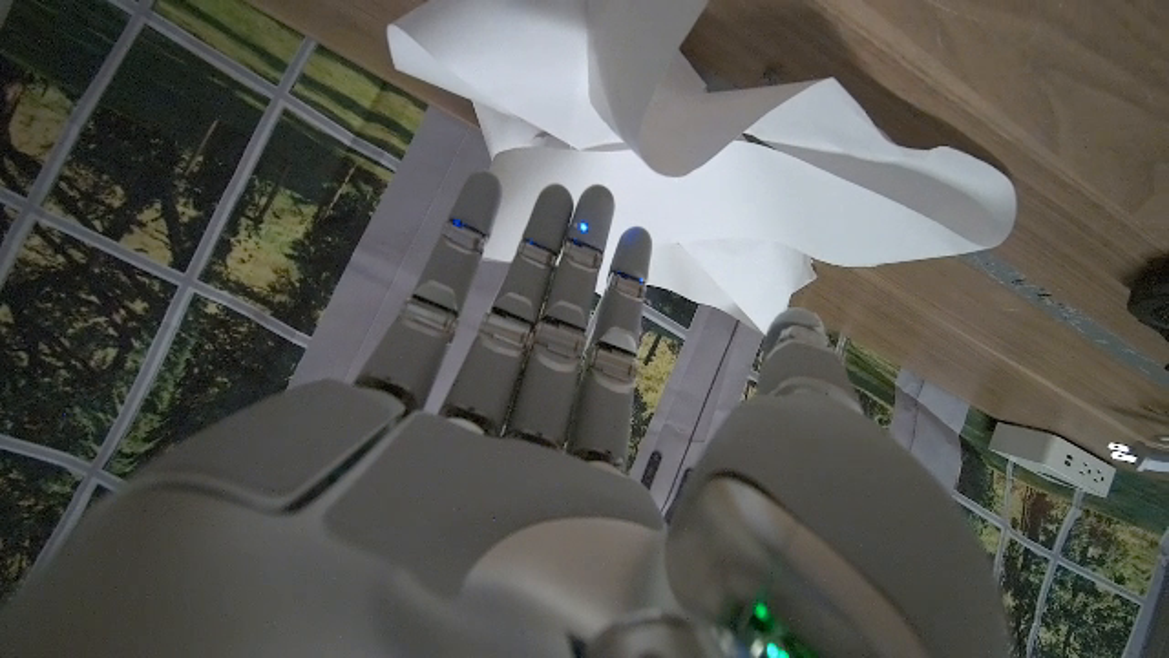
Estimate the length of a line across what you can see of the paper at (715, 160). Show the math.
Actual size ≈ 31.1 cm
Opposite edges: (450, 91), (1005, 236)
Size in pixels = √((1005 - 450)² + (236 - 91)²) = 574 px
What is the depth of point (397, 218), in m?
0.445
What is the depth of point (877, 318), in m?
0.461
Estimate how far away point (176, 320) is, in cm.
41.2
